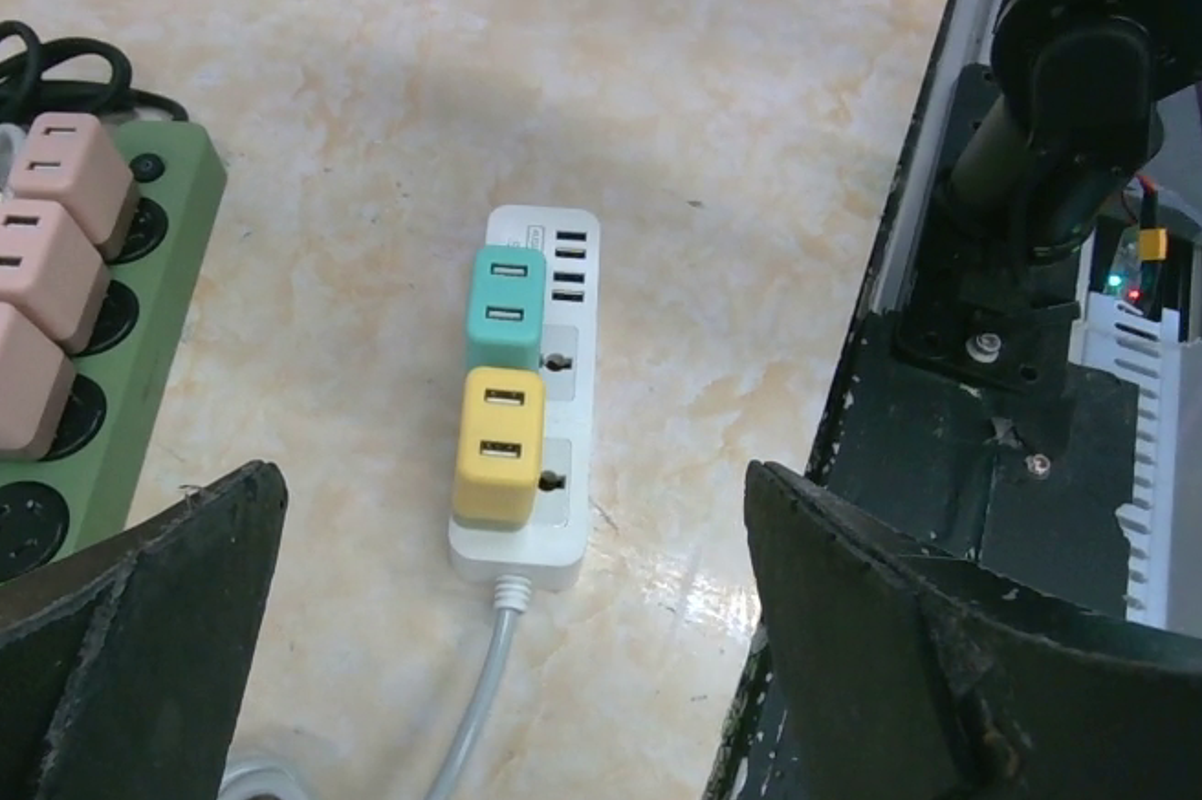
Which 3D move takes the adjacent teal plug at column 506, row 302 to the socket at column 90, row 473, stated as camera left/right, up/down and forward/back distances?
151 millimetres to the left, 59 millimetres down, 20 millimetres forward
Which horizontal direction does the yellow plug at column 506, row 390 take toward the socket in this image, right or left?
Left
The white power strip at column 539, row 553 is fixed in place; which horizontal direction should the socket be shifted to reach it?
Right
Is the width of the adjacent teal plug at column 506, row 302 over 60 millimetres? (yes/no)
No
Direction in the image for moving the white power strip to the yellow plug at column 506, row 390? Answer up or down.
Up
